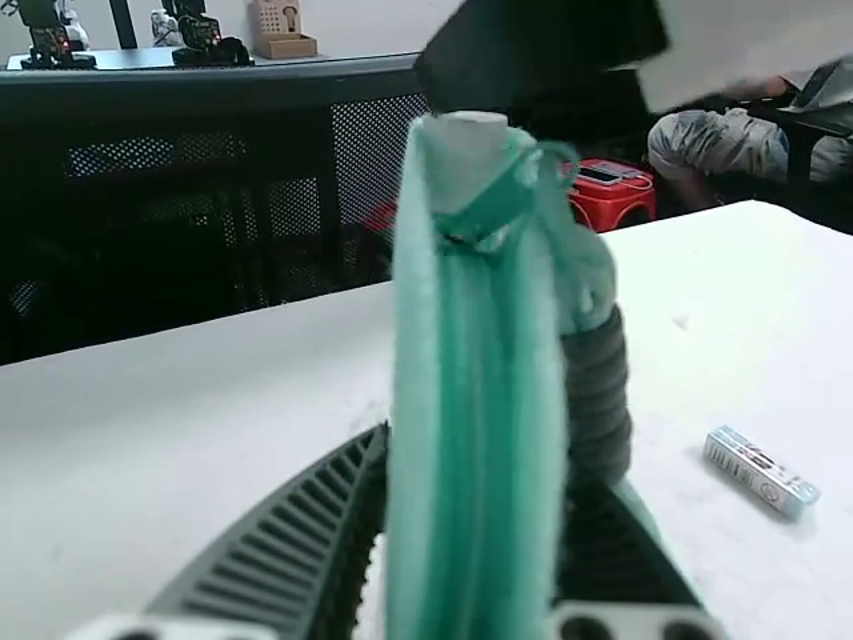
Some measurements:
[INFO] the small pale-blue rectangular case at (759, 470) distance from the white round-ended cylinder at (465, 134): 0.311 metres
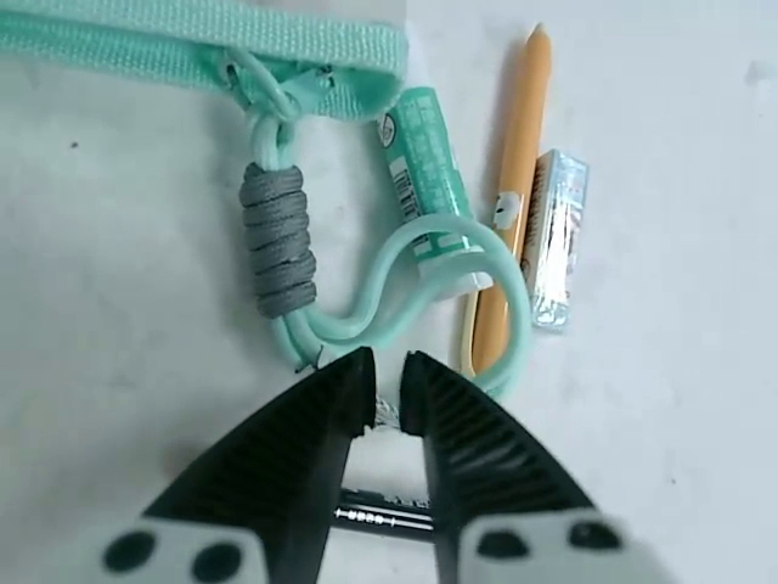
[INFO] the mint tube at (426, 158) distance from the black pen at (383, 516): 0.093 metres
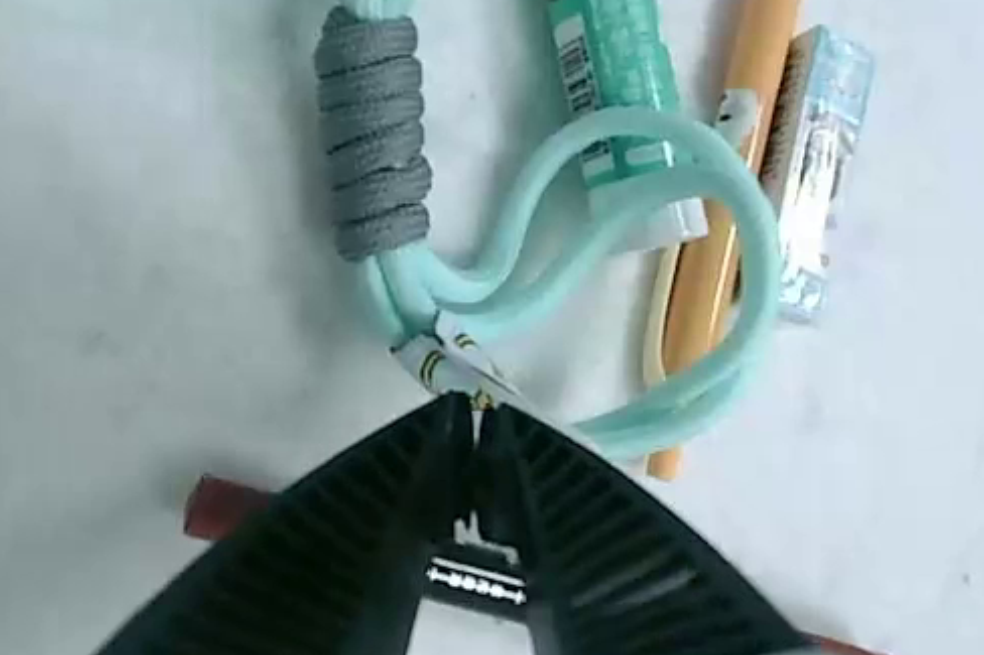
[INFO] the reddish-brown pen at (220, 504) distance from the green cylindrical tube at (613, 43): 0.094 metres
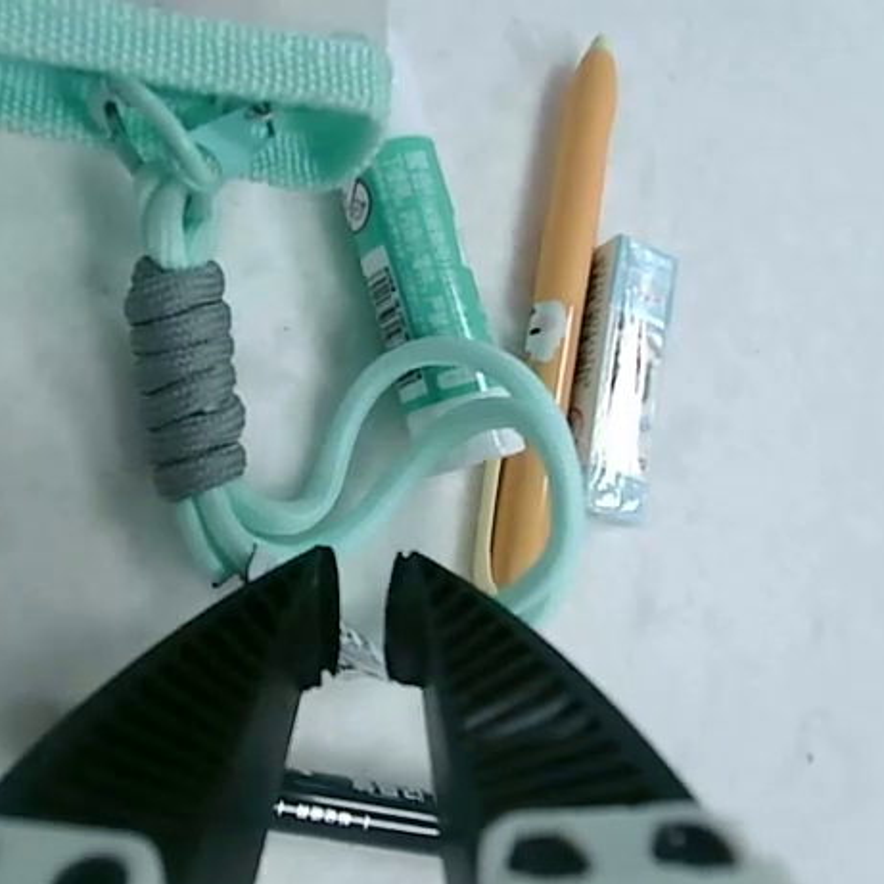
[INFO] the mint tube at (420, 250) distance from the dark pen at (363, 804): 0.092 metres
